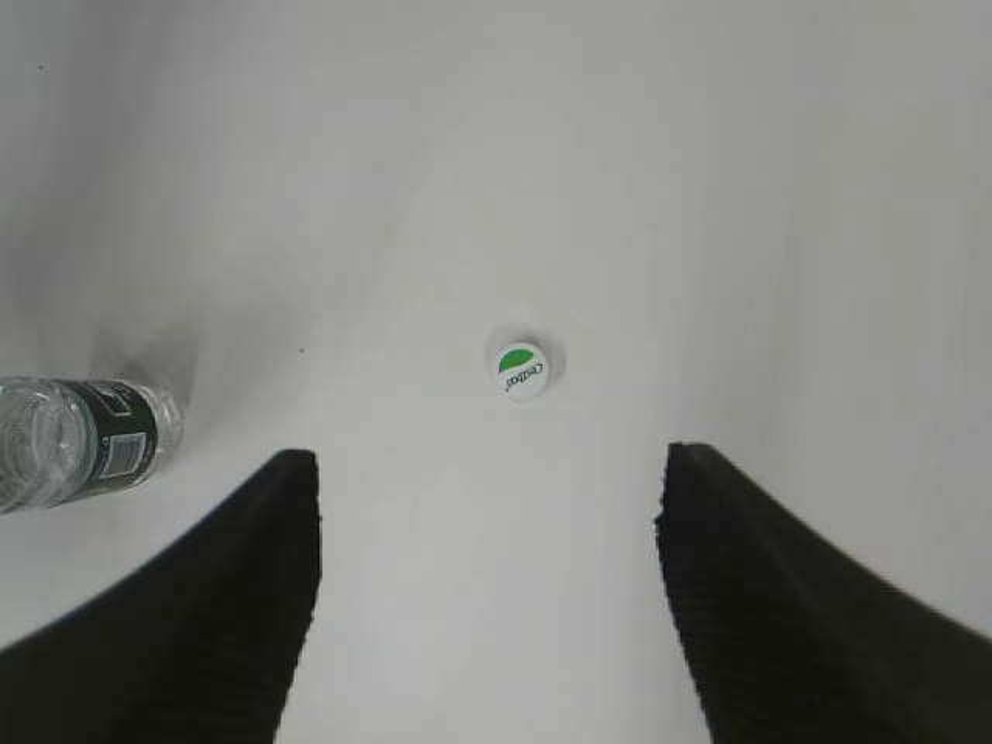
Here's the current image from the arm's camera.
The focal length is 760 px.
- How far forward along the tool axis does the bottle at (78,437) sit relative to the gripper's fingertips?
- 0.194 m
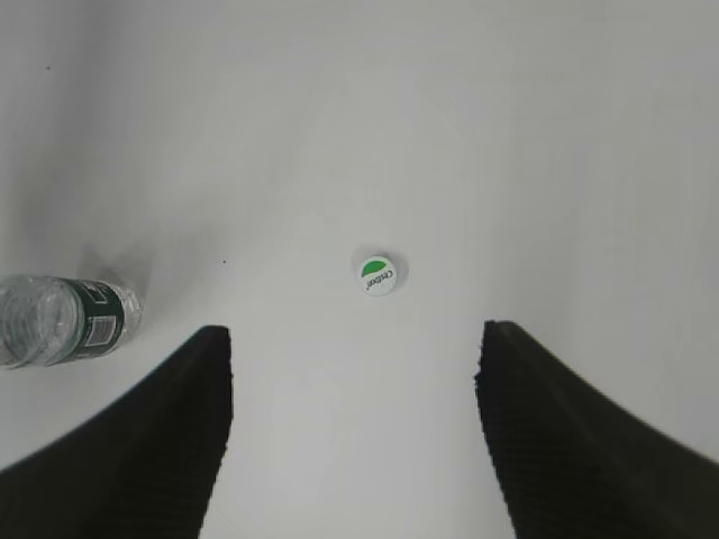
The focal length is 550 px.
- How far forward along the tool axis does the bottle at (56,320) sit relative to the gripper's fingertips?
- 0.202 m
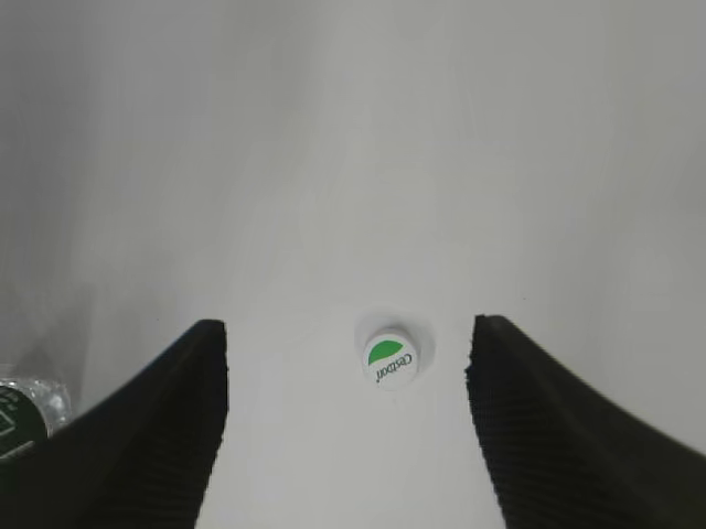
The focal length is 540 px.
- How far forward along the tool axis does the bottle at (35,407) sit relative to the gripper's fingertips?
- 0.139 m
